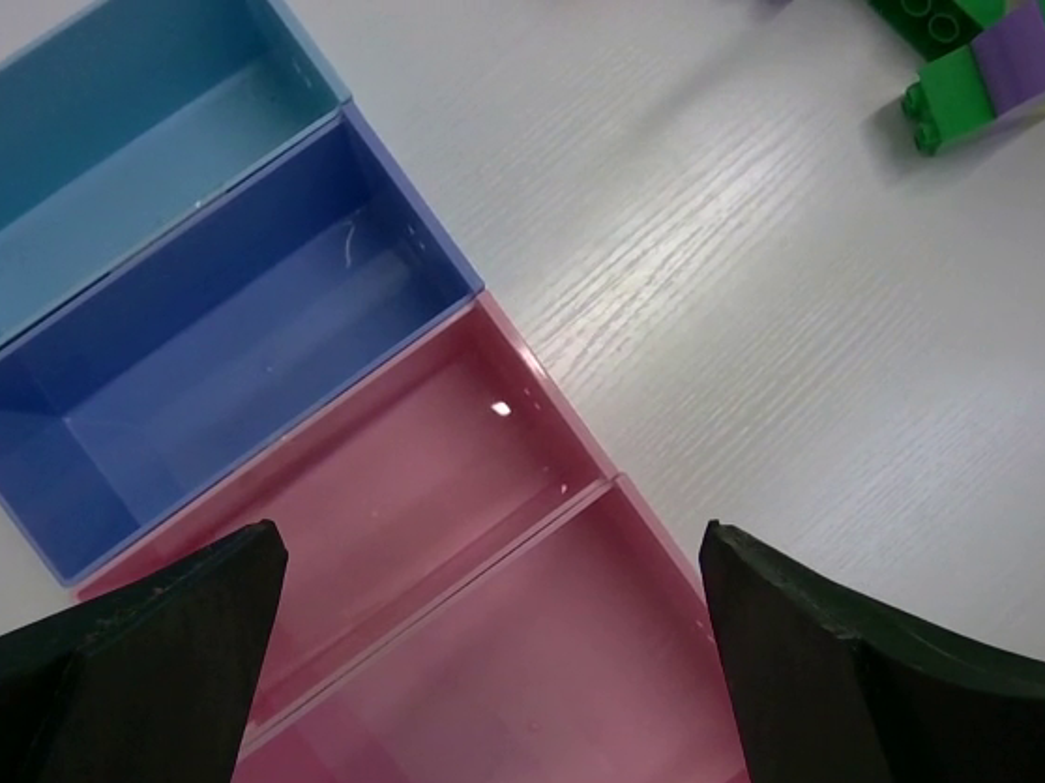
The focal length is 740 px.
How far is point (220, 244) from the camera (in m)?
0.259
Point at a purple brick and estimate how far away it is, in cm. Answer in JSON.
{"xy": [1015, 51], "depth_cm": 27.2}
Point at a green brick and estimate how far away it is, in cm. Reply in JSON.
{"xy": [950, 107], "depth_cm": 29.1}
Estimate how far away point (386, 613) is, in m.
0.292
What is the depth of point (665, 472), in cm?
31.4
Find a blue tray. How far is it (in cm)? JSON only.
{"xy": [225, 332], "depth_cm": 30.2}
